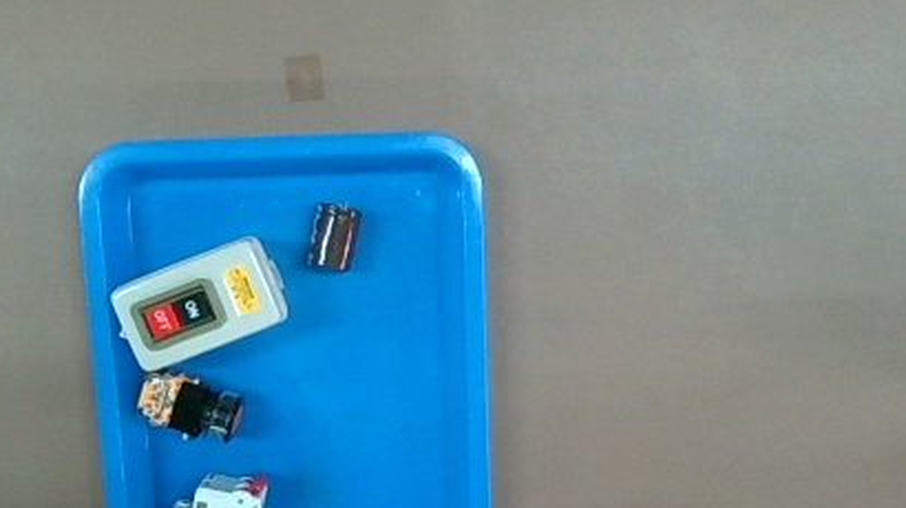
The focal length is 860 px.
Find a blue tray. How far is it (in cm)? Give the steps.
Position in the image: (365, 431)
Edges: (97, 384), (488, 372)
Size in pixels = √((488 - 97)² + (384 - 372)²) = 391 px
Real size ≈ 26.2 cm
Depth = focal length · real size / size in pixels = 860 · 26.2 / 391 = 57.6 cm
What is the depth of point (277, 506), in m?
0.623
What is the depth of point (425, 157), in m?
0.565
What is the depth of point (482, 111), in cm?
58.4
